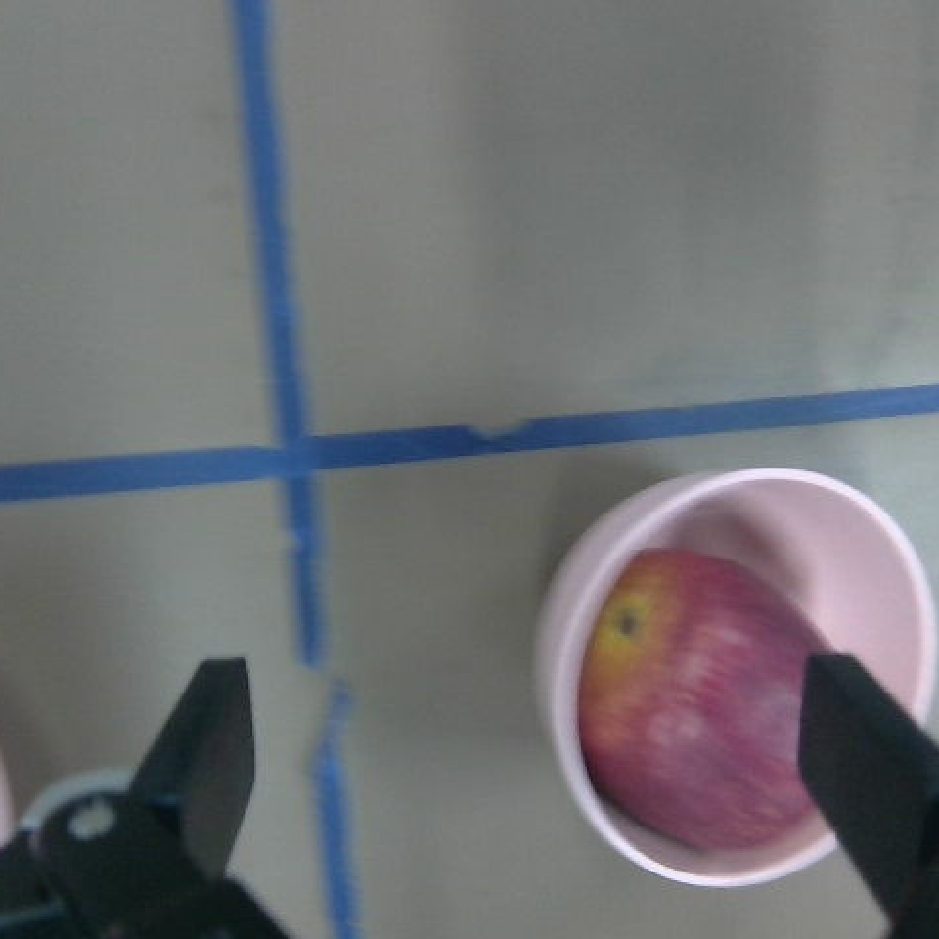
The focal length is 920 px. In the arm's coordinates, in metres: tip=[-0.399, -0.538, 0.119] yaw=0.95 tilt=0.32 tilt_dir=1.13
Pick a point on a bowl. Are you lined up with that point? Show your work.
Bowl: pixel (808, 533)
Where the gripper would land: (381, 540)
Gap right in the image ≈ 0.129 m
Gap up in the image ≈ -0.002 m
Image right, in the arm's axes = (cos(yaw), sin(yaw)) = (cos(0.95), sin(0.95)) = (0.582, 0.813)
Image up, in the arm's axes = (-sin(yaw), cos(yaw)) = (-0.813, 0.582)
Move = gap right × image right + gap up × image up = 0.129 × (0.582, 0.813) + (-0.002) × (-0.813, 0.582) = (0.077, 0.104) m
Goal = tip + move = (-0.399, -0.538) + (0.077, 0.104) = (-0.322, -0.434) m
Length of the move = √(0.077² + 0.104²) = 0.129 m
Lined up (within 0.02 m)? 0.129 ≥ 0.02, so no
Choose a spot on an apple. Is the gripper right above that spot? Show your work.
Apple: pixel (697, 654)
Where the gripper would land: (381, 540)
Gap right in the image ≈ 0.070 m
Gap up in the image ≈ -0.022 m
Image right, in the arm's axes = (cos(yaw), sin(yaw)) = (cos(0.95), sin(0.95)) = (0.582, 0.813)
Image up, in the arm's axes = (-sin(yaw), cos(yaw)) = (-0.813, 0.582)
Move = gap right × image right + gap up × image up = 0.070 × (0.582, 0.813) + (-0.022) × (-0.813, 0.582) = (0.059, 0.044) m
Goal = tip + move = (-0.399, -0.538) + (0.059, 0.044) = (-0.340, -0.494) m
Length of the move = √(0.059² + 0.044²) = 0.074 m
Lined up (within 0.02 m)? 0.074 ≥ 0.02, so no
